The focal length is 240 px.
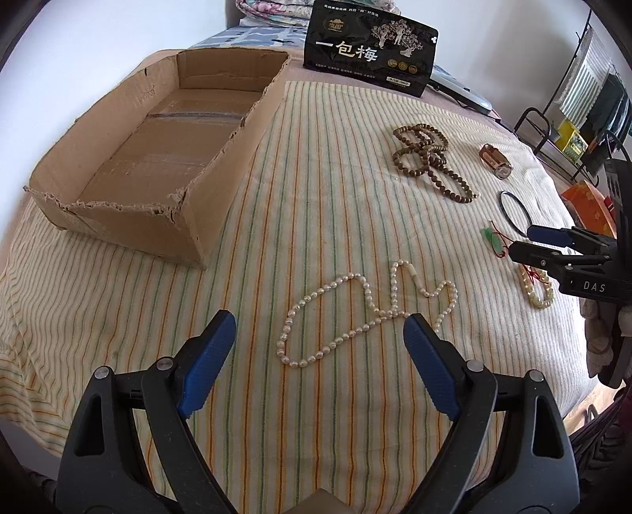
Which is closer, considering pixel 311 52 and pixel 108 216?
pixel 108 216

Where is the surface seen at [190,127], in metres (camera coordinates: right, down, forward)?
(-0.129, -0.125, 0.201)

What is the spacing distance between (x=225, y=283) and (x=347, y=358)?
0.09 meters

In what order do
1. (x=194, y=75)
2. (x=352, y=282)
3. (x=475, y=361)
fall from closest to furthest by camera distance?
(x=475, y=361) → (x=352, y=282) → (x=194, y=75)

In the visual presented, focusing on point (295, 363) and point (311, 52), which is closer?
point (295, 363)

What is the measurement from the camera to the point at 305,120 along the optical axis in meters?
0.24

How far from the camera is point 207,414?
9.8 cm

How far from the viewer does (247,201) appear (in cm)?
17.2

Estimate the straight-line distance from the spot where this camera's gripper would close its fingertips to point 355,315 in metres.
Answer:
0.03

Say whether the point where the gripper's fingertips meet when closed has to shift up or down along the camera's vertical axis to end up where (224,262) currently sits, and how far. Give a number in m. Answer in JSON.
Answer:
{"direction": "up", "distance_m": 0.027}

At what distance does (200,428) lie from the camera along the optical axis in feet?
0.31

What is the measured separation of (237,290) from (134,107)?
0.25m

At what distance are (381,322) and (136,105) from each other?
323mm

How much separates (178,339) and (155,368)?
0.06m

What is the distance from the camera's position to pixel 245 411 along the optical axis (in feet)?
0.34

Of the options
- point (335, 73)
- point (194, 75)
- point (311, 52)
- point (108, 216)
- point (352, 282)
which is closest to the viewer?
point (108, 216)

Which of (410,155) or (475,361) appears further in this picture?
(410,155)

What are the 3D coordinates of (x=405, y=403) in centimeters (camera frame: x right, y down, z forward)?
(5.2, 9.1, 11.6)

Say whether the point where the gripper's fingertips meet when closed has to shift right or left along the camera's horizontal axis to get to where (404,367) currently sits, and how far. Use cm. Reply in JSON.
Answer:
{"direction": "right", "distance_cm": 5.3}

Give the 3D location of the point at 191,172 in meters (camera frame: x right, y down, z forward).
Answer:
(-0.101, -0.062, 0.171)

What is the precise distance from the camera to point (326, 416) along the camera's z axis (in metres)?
0.11

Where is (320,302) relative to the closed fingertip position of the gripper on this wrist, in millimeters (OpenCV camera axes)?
(2, -4, 13)

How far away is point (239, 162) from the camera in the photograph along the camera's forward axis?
0.458ft

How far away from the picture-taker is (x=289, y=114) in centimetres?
24.4

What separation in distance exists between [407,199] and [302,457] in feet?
0.67

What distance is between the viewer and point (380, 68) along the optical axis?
1.108 feet
